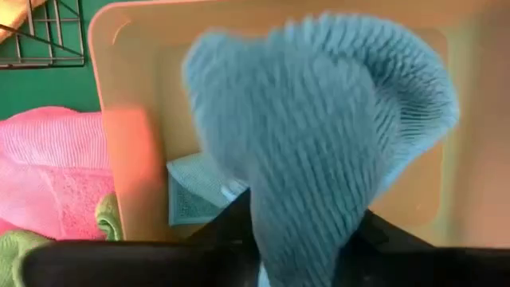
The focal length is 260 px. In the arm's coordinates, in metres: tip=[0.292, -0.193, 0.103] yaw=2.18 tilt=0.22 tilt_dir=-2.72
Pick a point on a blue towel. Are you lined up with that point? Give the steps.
Blue towel: at (319, 136)
Spot straight below the gripper: (281, 191)
Error right in the picture ~ 0.005 m
Error up in the picture ~ 0.027 m
Picture right, in the arm's axes = (cos(yaw), sin(yaw)) = (cos(2.18), sin(2.18)) = (-0.572, 0.820)
Picture up, in the arm's axes = (-sin(yaw), cos(yaw)) = (-0.820, -0.572)
Move = error right * picture right + error up * picture up = 0.005 * (-0.572, 0.820) + 0.027 * (-0.820, -0.572) = (-0.025, -0.011) m
Target = tip + move = (0.292, -0.193) + (-0.025, -0.011) = (0.267, -0.204) m
Distance to move = sqrt((-0.025)**2 + (-0.011)**2) = 0.027 m
Lined up (within 0.02 m)? 0.027 >= 0.02, so no
